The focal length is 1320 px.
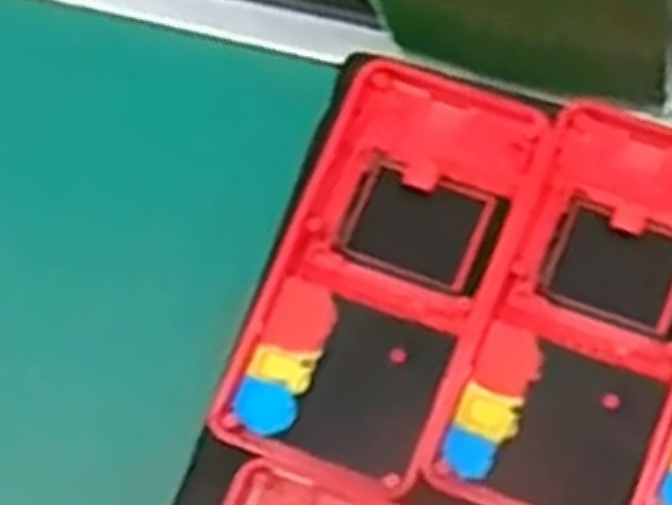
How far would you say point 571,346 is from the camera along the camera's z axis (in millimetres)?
381

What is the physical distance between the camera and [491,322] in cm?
38.0

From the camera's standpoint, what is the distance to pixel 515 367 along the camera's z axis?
0.378m

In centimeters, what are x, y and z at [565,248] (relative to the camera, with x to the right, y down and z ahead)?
(6.8, -0.1, 39.2)

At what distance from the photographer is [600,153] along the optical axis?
0.393m

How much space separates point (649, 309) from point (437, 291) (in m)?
0.064

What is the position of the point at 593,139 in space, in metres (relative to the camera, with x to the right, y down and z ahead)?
(0.077, -0.034, 0.393)

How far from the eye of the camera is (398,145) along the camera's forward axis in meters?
0.414

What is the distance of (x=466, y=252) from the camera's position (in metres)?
0.400

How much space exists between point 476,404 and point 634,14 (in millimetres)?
118

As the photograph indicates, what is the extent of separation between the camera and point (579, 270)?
0.390m

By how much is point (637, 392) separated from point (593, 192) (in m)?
0.065

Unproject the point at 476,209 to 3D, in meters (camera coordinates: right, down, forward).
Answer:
(0.042, -0.013, 0.403)

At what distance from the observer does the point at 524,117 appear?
15.70 inches

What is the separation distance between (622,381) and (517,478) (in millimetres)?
41

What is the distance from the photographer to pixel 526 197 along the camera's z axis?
0.386 meters
